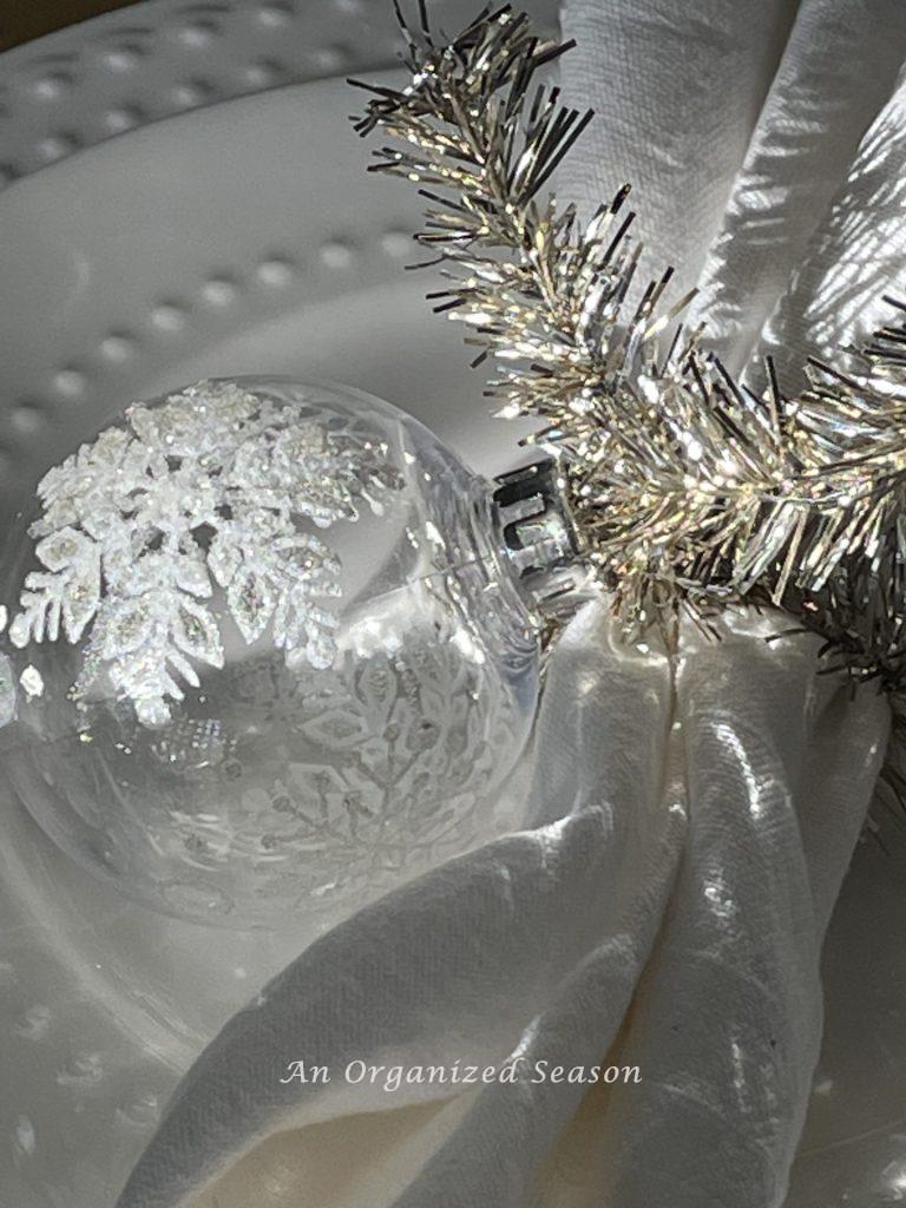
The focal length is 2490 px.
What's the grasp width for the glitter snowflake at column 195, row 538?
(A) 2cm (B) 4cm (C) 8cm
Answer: (B)
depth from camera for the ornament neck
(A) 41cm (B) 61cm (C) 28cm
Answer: (C)
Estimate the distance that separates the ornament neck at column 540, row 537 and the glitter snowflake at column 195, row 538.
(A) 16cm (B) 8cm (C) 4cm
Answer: (C)
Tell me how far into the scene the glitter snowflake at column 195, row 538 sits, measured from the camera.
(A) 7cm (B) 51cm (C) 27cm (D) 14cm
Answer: (C)
